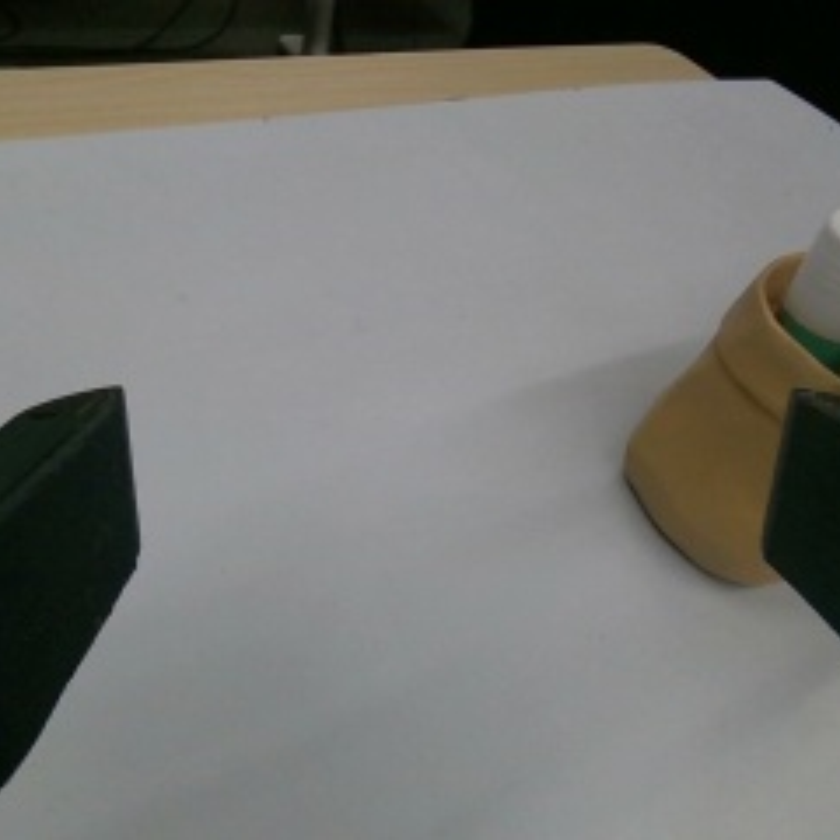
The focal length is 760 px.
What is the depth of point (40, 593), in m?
0.073
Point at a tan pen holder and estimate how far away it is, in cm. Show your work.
Position in the image: (705, 446)
Edge pixels: (688, 559), (787, 256)
Size in the image = sqrt((787 - 688)^2 + (559 - 256)^2) = 319 px
Real size ≈ 9.4 cm
Distance = focal length * real size / size in the image = 760 * 9.4 / 319 = 22.4 cm
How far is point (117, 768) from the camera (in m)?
0.166
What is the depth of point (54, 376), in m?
0.232
